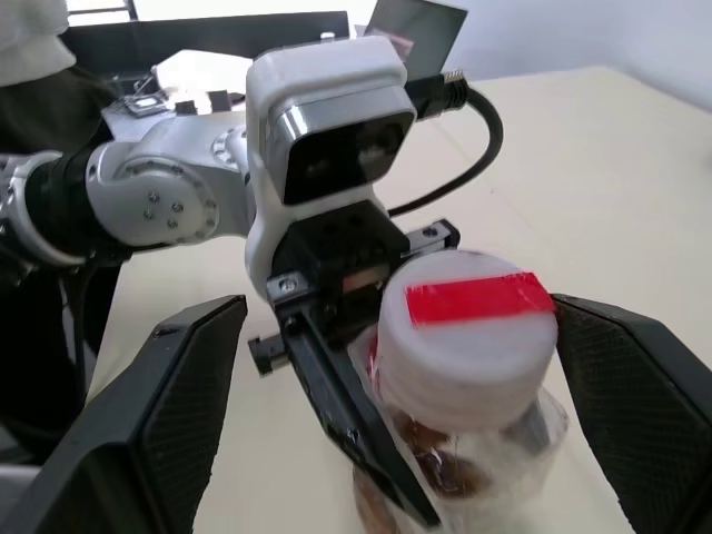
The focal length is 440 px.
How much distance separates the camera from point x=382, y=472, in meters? around 0.108 meters
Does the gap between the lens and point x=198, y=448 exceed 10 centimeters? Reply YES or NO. NO
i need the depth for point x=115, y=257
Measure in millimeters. around 261 millimeters
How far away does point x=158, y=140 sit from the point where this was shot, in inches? around 8.5 inches
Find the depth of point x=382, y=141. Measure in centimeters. around 13.7 centimeters
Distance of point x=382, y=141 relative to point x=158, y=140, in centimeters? around 13.2 centimeters
